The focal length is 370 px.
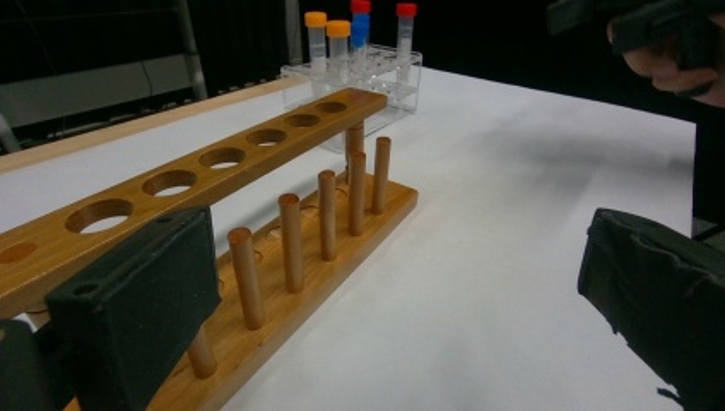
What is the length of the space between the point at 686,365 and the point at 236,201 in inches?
11.51

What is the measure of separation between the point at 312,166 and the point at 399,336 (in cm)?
20.2

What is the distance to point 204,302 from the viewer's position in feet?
0.264

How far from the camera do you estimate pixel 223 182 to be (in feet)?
0.548

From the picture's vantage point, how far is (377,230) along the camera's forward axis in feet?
0.837

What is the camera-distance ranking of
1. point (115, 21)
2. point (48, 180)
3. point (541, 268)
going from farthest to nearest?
1. point (115, 21)
2. point (48, 180)
3. point (541, 268)

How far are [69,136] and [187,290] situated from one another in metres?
2.212

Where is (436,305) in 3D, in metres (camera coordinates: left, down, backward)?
(-0.044, 0.059, -0.219)

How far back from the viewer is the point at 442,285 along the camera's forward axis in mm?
233

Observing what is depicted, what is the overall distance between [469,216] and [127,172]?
1.012 ft

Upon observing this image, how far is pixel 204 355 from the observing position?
0.156m

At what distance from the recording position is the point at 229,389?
6.56 inches

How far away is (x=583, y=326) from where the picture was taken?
20.7cm

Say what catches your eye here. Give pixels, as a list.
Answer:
- clear rack (368, 72)

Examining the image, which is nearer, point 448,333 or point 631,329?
point 631,329

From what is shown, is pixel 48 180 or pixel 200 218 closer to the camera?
pixel 200 218

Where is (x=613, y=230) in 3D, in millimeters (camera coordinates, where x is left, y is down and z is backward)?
(-52, 5, -76)

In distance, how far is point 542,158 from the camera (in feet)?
1.256
